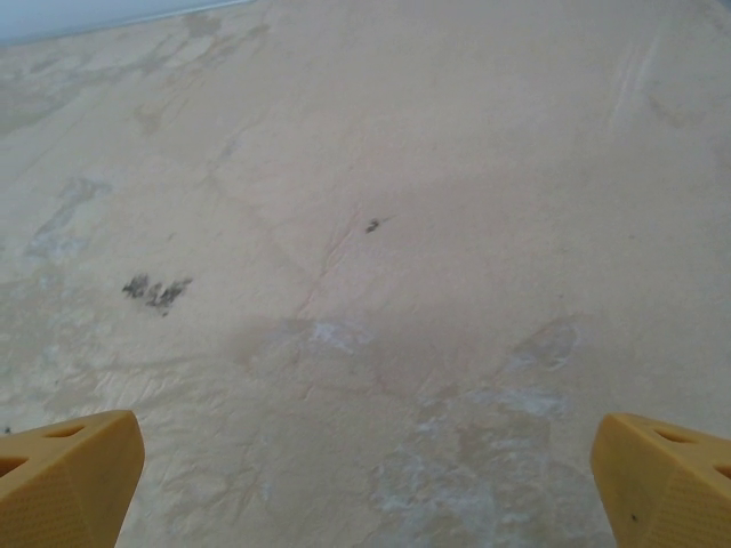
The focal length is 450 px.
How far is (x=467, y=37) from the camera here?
276mm

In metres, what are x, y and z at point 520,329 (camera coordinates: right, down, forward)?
(0.057, 0.021, 0.164)

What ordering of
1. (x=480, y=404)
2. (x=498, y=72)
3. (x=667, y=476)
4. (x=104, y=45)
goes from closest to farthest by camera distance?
(x=667, y=476) < (x=480, y=404) < (x=498, y=72) < (x=104, y=45)

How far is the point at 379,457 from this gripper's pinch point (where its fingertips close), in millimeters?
58

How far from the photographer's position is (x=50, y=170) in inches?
10.17

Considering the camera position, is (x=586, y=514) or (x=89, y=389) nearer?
(x=586, y=514)

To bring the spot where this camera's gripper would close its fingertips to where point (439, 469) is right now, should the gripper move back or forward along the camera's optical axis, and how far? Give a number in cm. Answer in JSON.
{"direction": "forward", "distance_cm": 4.7}

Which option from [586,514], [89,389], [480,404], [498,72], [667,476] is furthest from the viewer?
[498,72]

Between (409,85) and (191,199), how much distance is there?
137 millimetres

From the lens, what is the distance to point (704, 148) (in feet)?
0.655

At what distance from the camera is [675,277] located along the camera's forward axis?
0.546 feet

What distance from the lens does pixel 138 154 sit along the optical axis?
0.255 meters

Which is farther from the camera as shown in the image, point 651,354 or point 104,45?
point 104,45

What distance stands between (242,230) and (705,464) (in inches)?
7.30

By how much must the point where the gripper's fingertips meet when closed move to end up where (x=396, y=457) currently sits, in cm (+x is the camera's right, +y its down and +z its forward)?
(1.0, 2.6, 5.1)

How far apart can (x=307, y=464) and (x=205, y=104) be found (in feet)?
0.734

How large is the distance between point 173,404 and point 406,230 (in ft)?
0.380

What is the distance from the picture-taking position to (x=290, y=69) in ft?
0.933

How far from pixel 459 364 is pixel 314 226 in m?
0.090

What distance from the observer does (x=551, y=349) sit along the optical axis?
158 mm

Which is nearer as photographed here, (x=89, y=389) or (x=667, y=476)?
(x=667, y=476)

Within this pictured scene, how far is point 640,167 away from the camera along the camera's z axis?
19.9 centimetres

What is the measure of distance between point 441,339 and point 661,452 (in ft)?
0.310

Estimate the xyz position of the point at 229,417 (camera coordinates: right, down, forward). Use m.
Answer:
(-0.048, 0.052, 0.159)

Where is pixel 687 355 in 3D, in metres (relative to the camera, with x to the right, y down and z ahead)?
(0.109, 0.028, 0.150)

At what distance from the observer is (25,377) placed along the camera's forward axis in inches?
7.11

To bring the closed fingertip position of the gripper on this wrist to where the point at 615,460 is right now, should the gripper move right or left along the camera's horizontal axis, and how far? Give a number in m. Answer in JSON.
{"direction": "right", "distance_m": 0.048}
